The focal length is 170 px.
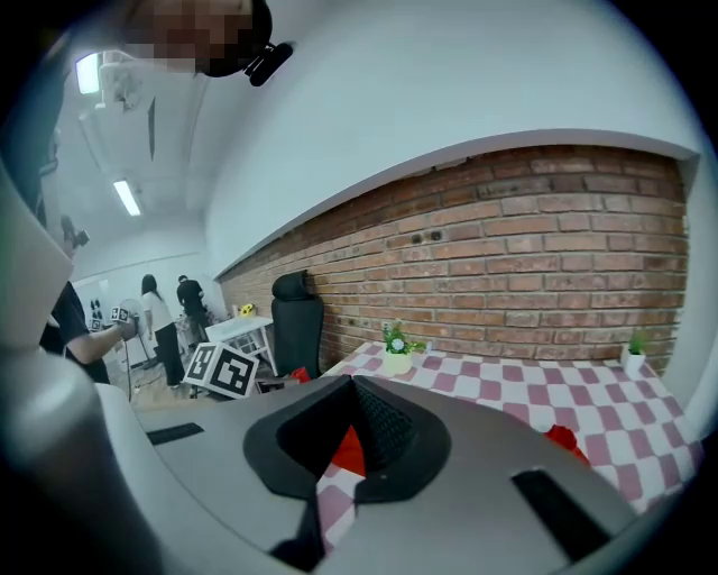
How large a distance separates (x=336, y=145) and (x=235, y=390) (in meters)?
0.800

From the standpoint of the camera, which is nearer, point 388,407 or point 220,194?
point 388,407

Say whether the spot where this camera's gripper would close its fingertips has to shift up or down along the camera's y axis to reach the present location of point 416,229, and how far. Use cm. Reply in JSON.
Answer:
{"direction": "up", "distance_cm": 29.0}

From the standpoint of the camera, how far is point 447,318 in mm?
580

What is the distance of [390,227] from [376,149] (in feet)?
0.938

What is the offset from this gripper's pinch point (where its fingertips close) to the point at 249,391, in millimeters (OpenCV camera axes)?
(-136, 80, 87)

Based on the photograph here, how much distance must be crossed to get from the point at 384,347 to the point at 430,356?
209mm

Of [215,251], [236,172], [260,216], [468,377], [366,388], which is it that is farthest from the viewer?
[215,251]

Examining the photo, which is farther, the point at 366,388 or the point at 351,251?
the point at 351,251

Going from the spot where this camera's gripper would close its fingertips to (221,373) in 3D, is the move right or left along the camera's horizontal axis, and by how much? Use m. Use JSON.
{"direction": "left", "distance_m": 0.162}

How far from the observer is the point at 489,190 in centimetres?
39.3

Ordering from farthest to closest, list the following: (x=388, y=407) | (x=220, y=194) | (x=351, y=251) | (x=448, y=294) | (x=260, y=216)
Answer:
(x=220, y=194) → (x=260, y=216) → (x=351, y=251) → (x=448, y=294) → (x=388, y=407)

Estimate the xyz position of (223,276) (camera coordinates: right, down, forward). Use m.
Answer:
(-2.584, -0.352, 2.892)

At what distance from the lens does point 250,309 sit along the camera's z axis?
68.43 inches

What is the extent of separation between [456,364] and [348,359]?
16.47 inches

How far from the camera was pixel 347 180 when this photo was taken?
21.69 inches

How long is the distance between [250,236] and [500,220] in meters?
1.541

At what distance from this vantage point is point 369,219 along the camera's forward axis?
68.9cm

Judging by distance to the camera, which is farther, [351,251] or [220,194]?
[220,194]

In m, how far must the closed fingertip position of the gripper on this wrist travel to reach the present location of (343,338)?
0.886

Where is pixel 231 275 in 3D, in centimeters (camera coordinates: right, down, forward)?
(-198.6, -30.6, 241.2)

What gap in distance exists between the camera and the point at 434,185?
0.494 metres

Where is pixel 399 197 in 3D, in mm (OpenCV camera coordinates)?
(175, -370, 582)

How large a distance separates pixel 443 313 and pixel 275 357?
110.3 cm

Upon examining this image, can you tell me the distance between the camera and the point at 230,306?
298.7 cm

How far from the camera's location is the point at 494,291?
1.505 feet

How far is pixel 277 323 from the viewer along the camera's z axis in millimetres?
1106
